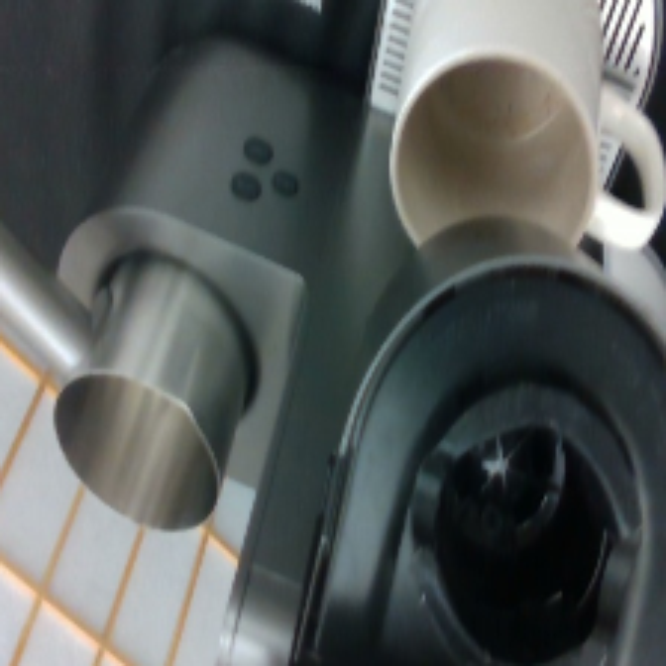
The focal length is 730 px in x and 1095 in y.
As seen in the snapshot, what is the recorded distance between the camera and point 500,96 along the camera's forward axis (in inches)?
16.33

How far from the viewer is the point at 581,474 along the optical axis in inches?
8.32

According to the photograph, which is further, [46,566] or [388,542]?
[46,566]

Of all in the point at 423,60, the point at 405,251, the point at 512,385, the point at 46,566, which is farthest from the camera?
the point at 46,566

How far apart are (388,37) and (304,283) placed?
0.399 feet

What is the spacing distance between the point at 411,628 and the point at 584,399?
0.216 feet

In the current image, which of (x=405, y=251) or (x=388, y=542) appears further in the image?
(x=405, y=251)

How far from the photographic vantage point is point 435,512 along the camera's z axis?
0.202 meters

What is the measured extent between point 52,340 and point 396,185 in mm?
178

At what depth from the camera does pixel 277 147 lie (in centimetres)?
41.5

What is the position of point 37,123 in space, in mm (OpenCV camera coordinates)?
(-225, -103, 542)

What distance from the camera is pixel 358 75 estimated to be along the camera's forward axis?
0.458 meters

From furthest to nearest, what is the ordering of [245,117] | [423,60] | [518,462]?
1. [245,117]
2. [423,60]
3. [518,462]

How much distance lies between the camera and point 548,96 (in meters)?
0.407

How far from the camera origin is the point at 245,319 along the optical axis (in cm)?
39.5

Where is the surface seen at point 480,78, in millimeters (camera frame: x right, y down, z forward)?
(77, -96, 413)

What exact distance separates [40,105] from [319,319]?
0.291m

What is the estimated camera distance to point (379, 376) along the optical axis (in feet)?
0.657

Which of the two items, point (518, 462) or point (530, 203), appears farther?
point (530, 203)

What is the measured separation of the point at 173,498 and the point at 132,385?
4.8 cm

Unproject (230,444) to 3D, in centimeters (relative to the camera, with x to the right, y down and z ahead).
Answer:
(-6.2, 4.0, 39.6)

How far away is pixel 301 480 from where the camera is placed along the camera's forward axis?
1.034 feet

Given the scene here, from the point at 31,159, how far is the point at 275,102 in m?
0.233
